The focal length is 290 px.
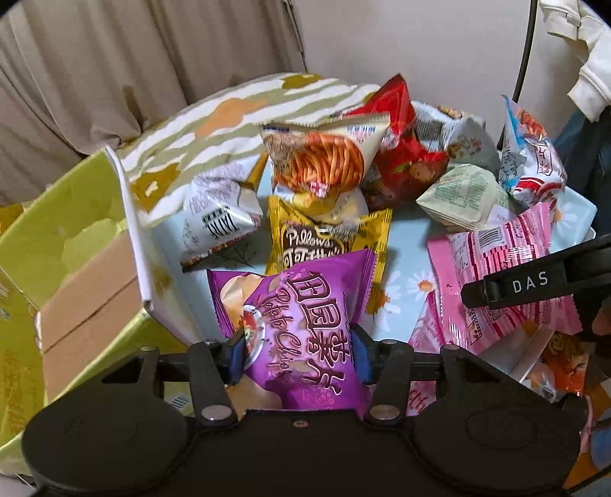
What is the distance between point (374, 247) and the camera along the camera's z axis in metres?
0.219

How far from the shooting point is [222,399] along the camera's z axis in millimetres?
66

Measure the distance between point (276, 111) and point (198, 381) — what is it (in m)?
0.935

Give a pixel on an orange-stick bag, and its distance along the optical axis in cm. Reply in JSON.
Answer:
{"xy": [325, 161], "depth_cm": 21.3}

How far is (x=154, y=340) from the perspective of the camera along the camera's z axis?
12.3 cm

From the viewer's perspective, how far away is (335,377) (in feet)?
0.405

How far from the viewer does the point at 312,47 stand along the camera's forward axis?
109.1 centimetres

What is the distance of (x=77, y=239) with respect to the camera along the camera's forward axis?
0.967 ft

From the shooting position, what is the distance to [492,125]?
0.649 metres

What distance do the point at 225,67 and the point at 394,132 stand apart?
4.267 feet

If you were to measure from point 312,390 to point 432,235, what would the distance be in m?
0.204

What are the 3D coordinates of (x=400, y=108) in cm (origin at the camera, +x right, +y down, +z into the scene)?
(9.0, -14.2, 21.8)

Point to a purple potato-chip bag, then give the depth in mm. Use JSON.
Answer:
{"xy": [302, 317], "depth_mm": 135}

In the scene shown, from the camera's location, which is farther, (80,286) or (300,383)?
(80,286)

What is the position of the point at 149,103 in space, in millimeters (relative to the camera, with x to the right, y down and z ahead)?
(-679, -723, 980)

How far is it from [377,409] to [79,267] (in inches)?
16.11

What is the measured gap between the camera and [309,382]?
122 mm

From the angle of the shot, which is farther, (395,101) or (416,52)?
(416,52)

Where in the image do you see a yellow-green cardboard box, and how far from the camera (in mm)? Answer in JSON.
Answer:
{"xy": [65, 237], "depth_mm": 282}

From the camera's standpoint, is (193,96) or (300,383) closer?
(300,383)
